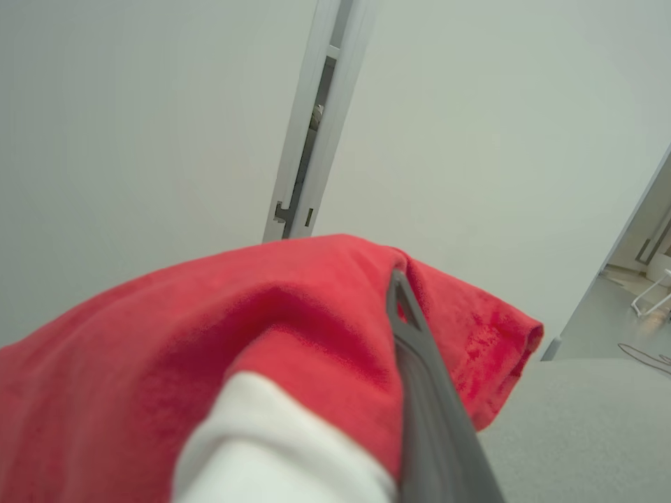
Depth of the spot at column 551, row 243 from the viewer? The depth is 35.1 inches.
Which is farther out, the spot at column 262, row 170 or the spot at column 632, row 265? The spot at column 632, row 265 is further.
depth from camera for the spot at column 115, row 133 Maybe 19.2 inches.
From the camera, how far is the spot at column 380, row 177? I'd estimate 25.3 inches.
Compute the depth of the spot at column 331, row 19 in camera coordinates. Somewhere near 19.8 inches.
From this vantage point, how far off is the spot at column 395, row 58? I'd say 21.7 inches.
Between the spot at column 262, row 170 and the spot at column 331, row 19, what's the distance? Best guess: 9.9 inches.
